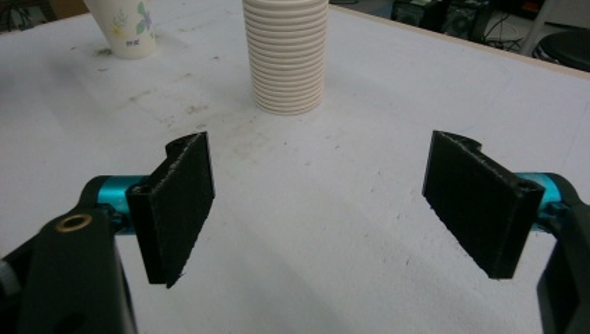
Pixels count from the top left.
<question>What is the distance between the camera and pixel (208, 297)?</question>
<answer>169 millimeters</answer>
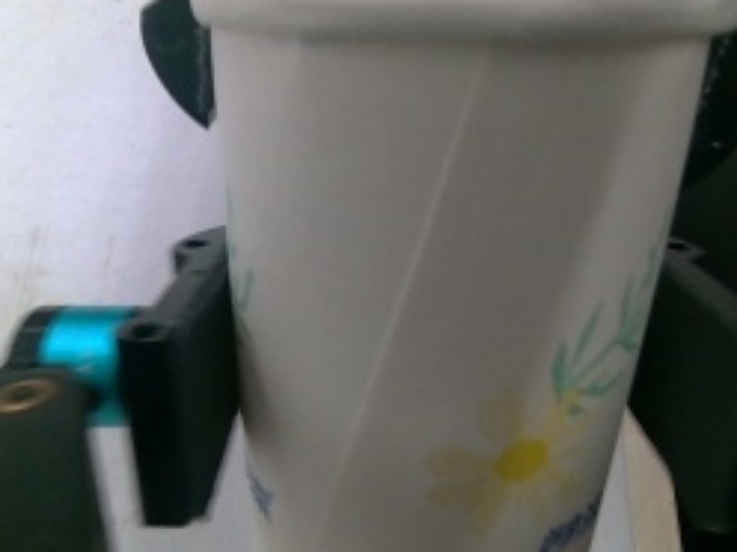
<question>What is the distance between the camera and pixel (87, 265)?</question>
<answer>186 millimeters</answer>
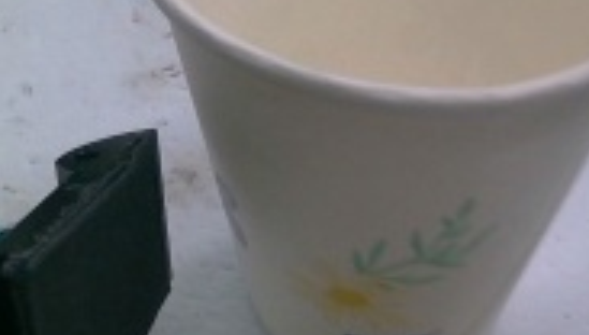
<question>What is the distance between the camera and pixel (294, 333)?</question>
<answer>122 millimeters</answer>
